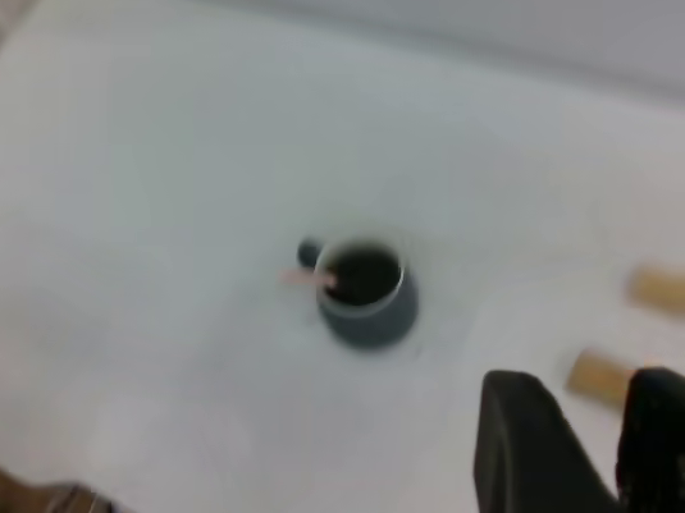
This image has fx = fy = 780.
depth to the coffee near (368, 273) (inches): 27.5
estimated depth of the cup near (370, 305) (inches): 26.6
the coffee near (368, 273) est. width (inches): 2.3
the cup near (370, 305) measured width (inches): 3.4
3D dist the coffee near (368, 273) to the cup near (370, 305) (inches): 1.4
